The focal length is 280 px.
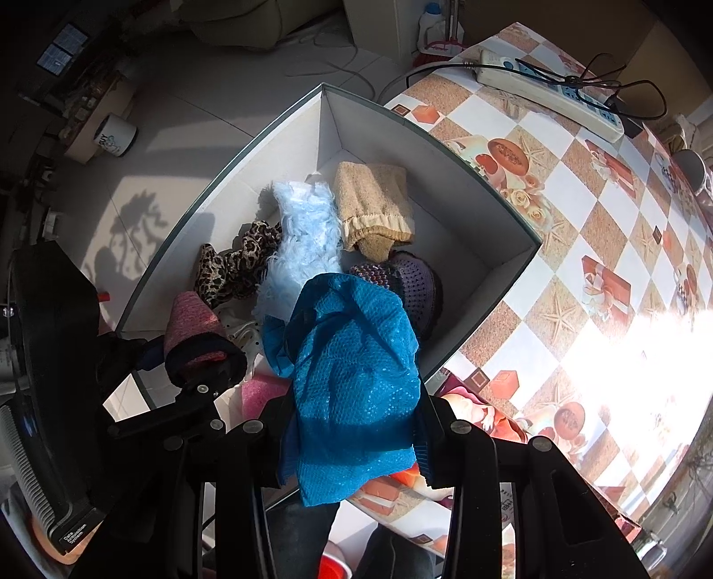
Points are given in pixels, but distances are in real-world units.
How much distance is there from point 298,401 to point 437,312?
0.443 feet

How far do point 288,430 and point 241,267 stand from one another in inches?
6.63

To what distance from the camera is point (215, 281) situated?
20.8cm

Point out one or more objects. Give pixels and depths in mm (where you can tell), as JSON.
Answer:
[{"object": "white cup", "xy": [116, 133]}, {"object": "leopard-print cloth", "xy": [235, 263], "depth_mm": 212}, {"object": "blue sequined cloth", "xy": [356, 369], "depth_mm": 82}, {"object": "checkered patterned cover", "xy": [579, 222], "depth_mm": 222}, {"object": "dark cuff", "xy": [182, 356], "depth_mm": 147}, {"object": "white open box", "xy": [468, 196], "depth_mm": 172}]

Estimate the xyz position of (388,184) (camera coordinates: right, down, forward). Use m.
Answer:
(0.024, -0.100, 0.213)

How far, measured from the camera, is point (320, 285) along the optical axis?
0.10 metres

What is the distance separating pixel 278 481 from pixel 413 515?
0.26 m

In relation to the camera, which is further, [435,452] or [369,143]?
[369,143]

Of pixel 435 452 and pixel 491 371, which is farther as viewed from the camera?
pixel 491 371

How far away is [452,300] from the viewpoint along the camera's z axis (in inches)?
9.30

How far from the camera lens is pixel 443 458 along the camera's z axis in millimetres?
67

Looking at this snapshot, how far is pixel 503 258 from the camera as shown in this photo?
19.7 centimetres

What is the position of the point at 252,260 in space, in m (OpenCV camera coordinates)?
(-0.088, -0.036, 0.213)

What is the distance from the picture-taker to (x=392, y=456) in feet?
0.29

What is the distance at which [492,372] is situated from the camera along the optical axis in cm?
23.4

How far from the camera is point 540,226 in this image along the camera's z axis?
0.23m

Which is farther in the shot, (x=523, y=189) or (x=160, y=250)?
(x=523, y=189)

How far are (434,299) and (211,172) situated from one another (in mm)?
1134
